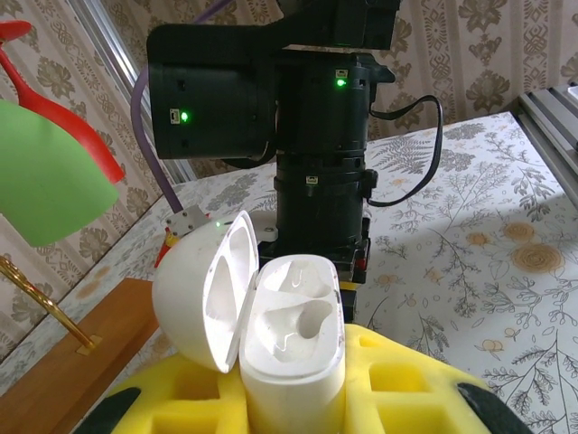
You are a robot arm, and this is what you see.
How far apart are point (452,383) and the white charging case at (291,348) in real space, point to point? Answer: 1.2 inches.
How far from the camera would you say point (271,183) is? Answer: 25.9 inches.
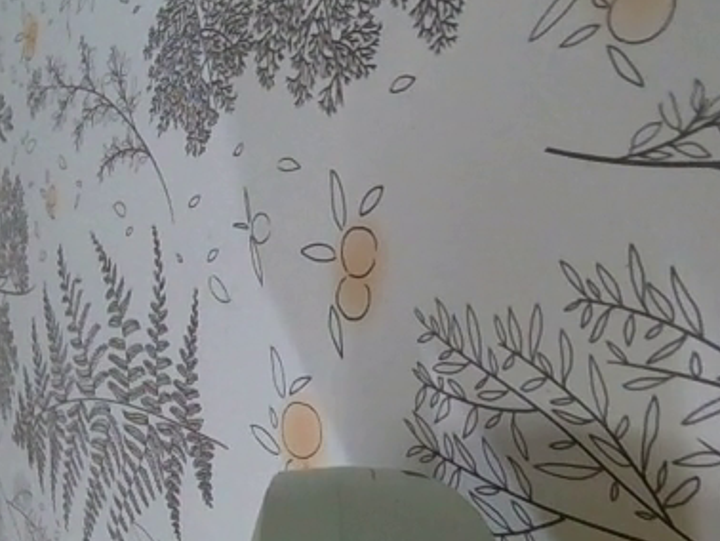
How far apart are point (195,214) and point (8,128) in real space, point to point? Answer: 6.5 inches.
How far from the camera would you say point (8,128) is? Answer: 11.7 inches.
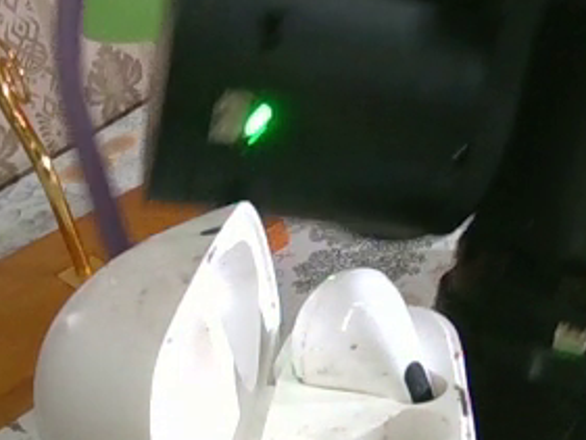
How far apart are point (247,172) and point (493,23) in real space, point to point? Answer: 1.9 inches.
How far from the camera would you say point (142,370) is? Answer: 2.4 inches.
